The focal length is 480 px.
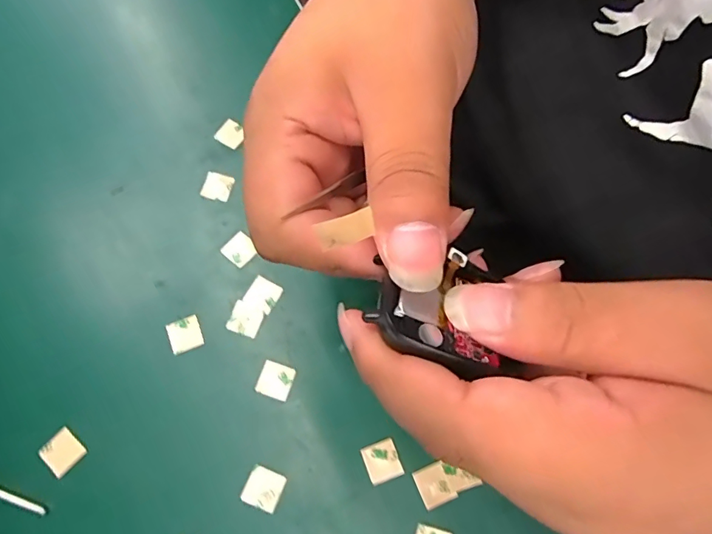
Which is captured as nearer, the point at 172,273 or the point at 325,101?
the point at 325,101

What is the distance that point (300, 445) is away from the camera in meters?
0.218

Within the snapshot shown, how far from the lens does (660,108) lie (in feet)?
0.721

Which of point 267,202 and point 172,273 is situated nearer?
point 267,202

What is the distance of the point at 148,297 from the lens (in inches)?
9.59

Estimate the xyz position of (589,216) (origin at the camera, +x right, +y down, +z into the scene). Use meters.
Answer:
(0.126, -0.027, 0.257)

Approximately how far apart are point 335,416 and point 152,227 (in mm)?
140

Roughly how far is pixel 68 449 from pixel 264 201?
0.162m

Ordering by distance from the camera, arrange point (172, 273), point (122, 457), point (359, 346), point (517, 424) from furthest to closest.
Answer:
point (172, 273)
point (122, 457)
point (359, 346)
point (517, 424)

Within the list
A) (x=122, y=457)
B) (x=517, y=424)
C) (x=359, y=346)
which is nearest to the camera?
(x=517, y=424)

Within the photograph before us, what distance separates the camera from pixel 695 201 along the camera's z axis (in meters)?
0.220

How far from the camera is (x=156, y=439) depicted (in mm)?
218

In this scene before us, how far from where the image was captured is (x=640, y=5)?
0.206m

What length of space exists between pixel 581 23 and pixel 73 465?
31.9 centimetres

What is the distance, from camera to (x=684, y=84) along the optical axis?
8.00 inches

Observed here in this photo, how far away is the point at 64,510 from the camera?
0.206 meters

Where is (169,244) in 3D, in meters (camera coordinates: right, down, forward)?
(-0.099, -0.012, 0.254)

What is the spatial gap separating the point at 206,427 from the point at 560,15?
27.1 centimetres

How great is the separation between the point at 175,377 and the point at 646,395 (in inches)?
7.66

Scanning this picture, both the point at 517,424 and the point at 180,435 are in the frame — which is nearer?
the point at 517,424

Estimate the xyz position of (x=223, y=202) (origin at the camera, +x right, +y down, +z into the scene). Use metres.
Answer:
(-0.072, -0.035, 0.261)

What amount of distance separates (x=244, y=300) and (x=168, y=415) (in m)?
0.064

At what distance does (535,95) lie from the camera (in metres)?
0.272
